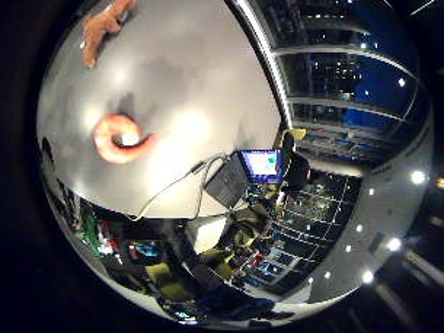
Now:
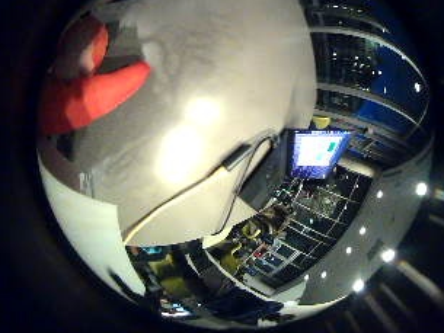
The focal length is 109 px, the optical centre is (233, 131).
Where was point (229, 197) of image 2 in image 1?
[199, 190]
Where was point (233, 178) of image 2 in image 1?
[199, 179]
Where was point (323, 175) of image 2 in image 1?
[278, 181]
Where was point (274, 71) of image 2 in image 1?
[219, 122]
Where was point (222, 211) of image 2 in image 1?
[195, 199]
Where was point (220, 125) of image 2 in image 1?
[188, 155]
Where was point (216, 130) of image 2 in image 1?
[187, 157]
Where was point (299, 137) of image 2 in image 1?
[245, 155]
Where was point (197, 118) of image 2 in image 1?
[178, 153]
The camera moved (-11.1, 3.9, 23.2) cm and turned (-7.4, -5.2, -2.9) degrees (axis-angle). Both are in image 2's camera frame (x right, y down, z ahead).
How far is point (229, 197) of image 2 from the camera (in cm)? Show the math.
Same point in image 1: (199, 190)
Lens distortion: too large to triangulate
Estimated depth ≈ 23.3 cm
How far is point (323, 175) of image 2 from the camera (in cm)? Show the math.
Same point in image 1: (278, 181)
Lens distortion: too large to triangulate
Estimated depth ≈ 41.4 cm
